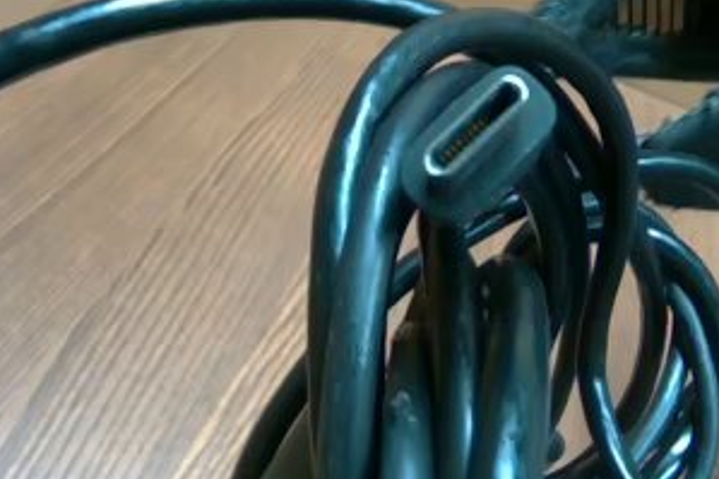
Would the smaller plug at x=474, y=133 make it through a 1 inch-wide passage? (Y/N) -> Y
